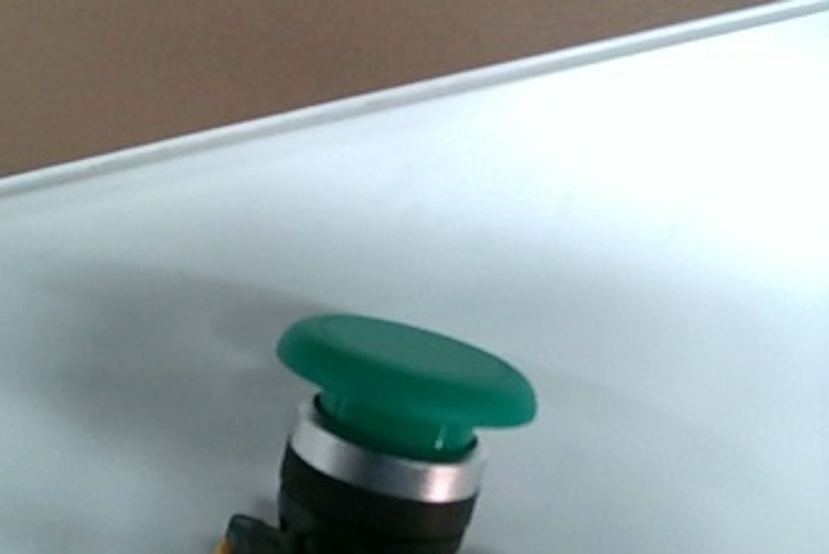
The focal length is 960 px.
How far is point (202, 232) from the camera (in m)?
0.201
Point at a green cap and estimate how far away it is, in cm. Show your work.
Position in the image: (407, 390)
Edge pixels: (281, 360), (527, 421)
Span in pixels = √((527 − 281)² + (421 − 360)²) = 253 px
True span ≈ 3.7 cm
Distance from the camera = focal length × true span / span in pixels = 960 × 3.7 / 253 = 14.0 cm
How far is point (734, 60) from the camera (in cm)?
18.0
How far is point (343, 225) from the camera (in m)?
0.194
